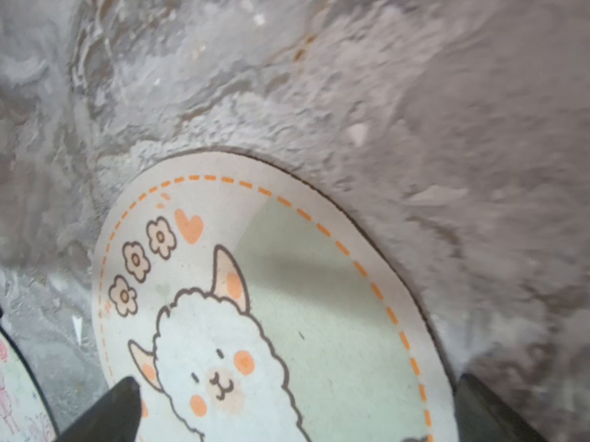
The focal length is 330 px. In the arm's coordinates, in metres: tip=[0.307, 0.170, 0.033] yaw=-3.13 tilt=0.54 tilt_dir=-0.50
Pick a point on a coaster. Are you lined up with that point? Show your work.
Coaster: at (255, 313)
Where the gripper would land: (336, 349)
Offset right in the picture: about -0.034 m
Offset up in the picture: about 0.003 m
Picture right, in the arm's axes = (cos(yaw), sin(yaw)) = (cos(-3.13), sin(-3.13)) = (-1.000, -0.012)
Picture up, in the arm's axes = (-sin(yaw), cos(yaw)) = (0.012, -1.000)
Move = offset right * picture right + offset up * picture up = -0.034 * (-1.000, -0.012) + 0.003 * (0.012, -1.000) = (0.034, -0.003) m
New position = tip + move = (0.307, 0.170) + (0.034, -0.003) = (0.341, 0.167) m
Length of the move = sqrt(0.034^2 + (-0.003)^2) = 0.034 m
Lined up (within 0.02 m)? 0.034 >= 0.02, so no
